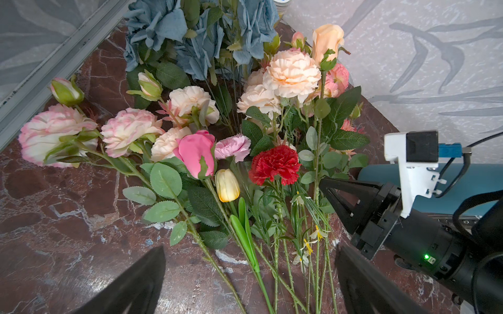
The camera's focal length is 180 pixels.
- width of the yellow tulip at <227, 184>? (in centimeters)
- 3.1 cm
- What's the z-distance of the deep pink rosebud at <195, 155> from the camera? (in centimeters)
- 22.1 cm
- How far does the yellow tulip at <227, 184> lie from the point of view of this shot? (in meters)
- 0.237 m
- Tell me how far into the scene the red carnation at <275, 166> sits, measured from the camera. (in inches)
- 9.1 in
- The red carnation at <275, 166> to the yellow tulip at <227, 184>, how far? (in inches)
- 2.7 in
